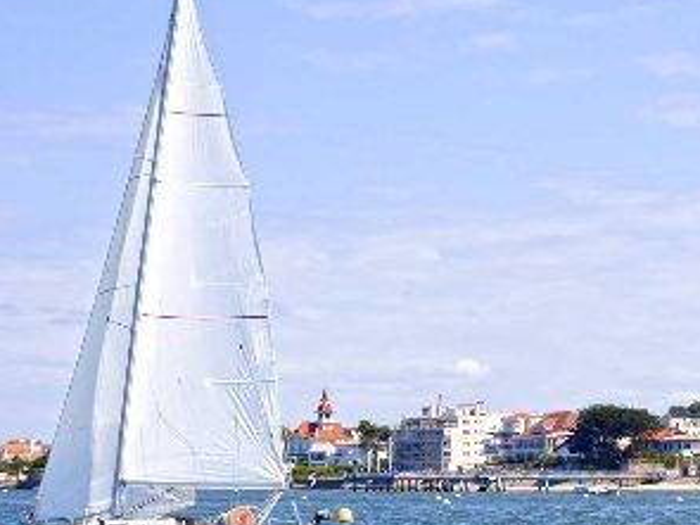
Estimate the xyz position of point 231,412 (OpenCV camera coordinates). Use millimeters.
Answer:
(-2952, 3720, 45758)

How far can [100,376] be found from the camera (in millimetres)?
47203

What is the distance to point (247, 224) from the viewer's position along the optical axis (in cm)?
4587

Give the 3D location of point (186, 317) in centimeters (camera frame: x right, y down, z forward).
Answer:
(-411, 137, 4622)

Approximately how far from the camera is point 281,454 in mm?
45754

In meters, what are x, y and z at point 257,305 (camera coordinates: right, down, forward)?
(-2.31, 1.07, 46.03)

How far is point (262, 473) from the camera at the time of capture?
1798 inches

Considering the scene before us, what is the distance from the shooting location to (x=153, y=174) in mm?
46648

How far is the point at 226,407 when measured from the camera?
45759 millimetres

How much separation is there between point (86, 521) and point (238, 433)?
4.63 meters

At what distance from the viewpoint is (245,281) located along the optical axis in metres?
46.2

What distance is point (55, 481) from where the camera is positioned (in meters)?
47.1

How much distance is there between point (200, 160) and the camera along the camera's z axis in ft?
152

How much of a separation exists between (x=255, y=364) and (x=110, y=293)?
4664 mm

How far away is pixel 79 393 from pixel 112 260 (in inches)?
140
